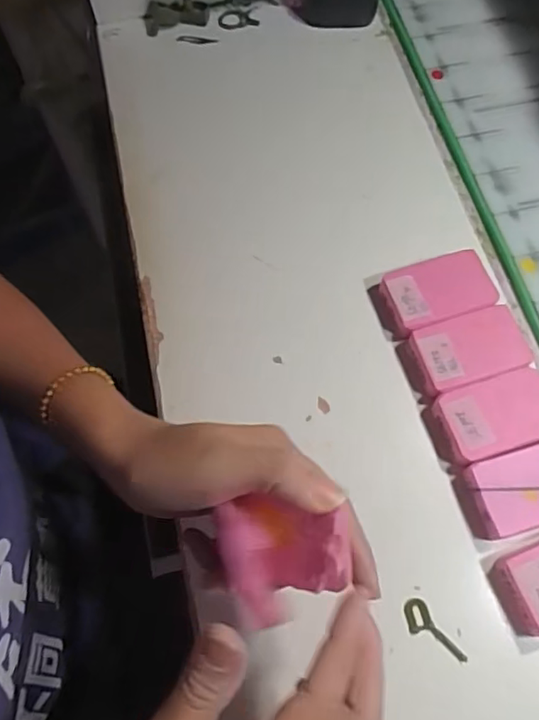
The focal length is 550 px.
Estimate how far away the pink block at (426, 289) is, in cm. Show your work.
Edge pixels: (377, 312), (486, 271)
Real size: about 8.1 cm
Size in the image = sqrt((486 - 377)^2 + (312 - 271)^2) = 116 px
Distance from the camera = focal length * real size / size in the image = 550 * 8.1 / 116 = 38.4 cm
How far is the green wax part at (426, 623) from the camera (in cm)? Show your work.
Edge pixels: (410, 598), (460, 662)
Real size: about 4.6 cm
Size in the image = sqrt((460 - 410)^2 + (662 - 598)^2) = 81 px
Distance from the camera = focal length * real size / size in the image = 550 * 4.6 / 81 = 31.2 cm
